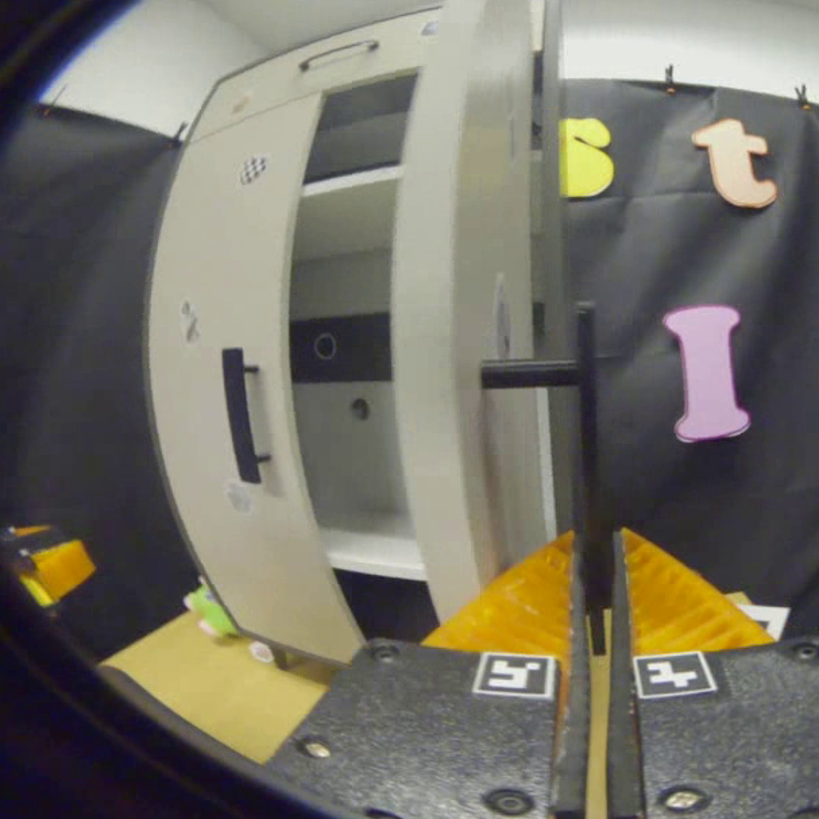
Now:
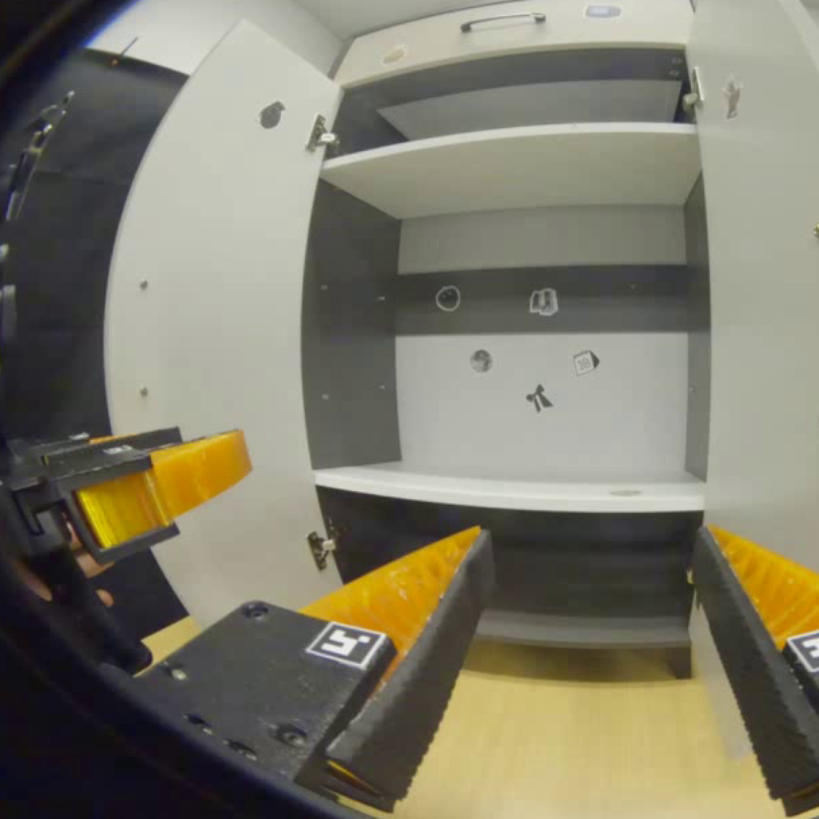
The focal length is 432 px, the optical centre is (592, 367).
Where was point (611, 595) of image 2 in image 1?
hidden
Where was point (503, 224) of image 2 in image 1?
[370, 267]
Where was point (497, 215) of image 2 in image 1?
[363, 257]
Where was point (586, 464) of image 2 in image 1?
hidden
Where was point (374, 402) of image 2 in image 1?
hidden
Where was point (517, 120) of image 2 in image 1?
[377, 154]
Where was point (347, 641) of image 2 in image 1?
on the gripper
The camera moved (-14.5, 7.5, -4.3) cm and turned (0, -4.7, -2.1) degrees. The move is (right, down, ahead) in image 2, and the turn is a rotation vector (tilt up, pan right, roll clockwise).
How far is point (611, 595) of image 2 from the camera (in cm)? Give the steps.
Same point in image 1: hidden, so can't triangulate
Estimated depth ≈ 60.1 cm
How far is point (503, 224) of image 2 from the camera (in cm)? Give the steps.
Same point in image 1: (370, 267)
Lens distortion: too large to triangulate
Estimated depth ≈ 66.3 cm
